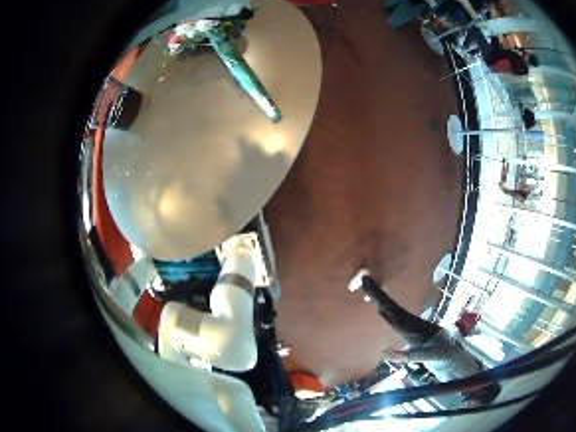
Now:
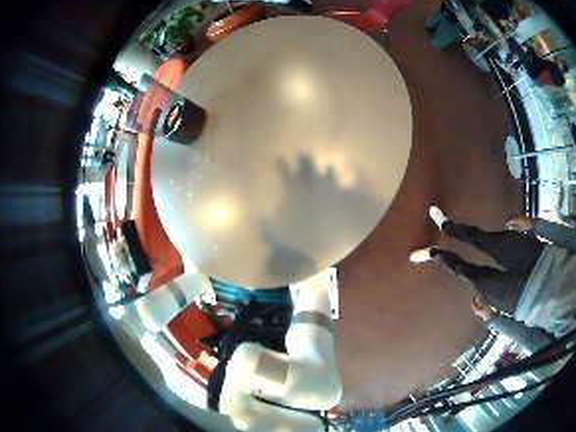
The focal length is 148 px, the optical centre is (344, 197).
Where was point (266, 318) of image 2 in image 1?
[204, 292]
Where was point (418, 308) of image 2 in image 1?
[366, 273]
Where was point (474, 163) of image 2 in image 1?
[412, 136]
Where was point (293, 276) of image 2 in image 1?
[212, 240]
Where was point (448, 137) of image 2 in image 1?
[387, 110]
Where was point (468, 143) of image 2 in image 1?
[407, 117]
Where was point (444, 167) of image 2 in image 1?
[381, 138]
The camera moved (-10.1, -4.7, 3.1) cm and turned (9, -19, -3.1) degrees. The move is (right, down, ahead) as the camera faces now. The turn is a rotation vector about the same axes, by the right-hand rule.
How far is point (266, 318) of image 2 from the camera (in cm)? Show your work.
In image 1: (204, 292)
Lens distortion: too large to triangulate
Depth by eye ≈ 34.7 cm
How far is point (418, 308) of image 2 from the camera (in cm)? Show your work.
In image 1: (366, 273)
Lens distortion: too large to triangulate
Depth by eye ≈ 115.3 cm
